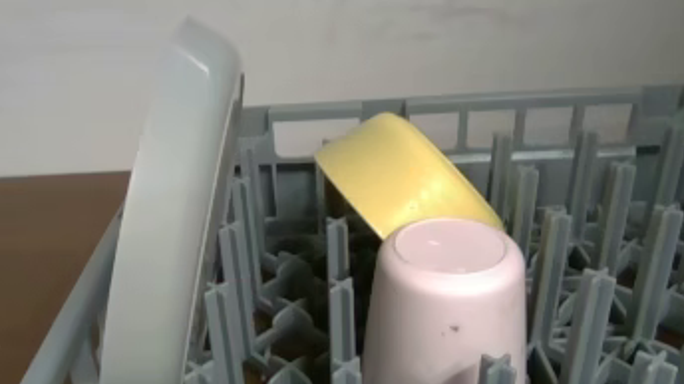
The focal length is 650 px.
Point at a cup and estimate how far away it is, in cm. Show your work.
Location: (448, 289)
Edges: (365, 338), (524, 343)
Size in the image = sqrt((524 - 365)**2 + (343 - 338)**2) = 159 px
Physical size ~ 6.5 cm
Distance = focal length * physical size / size in the image = 650 * 6.5 / 159 = 26.6 cm
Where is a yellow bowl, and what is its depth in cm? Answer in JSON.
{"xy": [398, 182], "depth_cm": 30.7}
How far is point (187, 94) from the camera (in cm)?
19.2
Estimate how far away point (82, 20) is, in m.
0.57
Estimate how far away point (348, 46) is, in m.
0.57
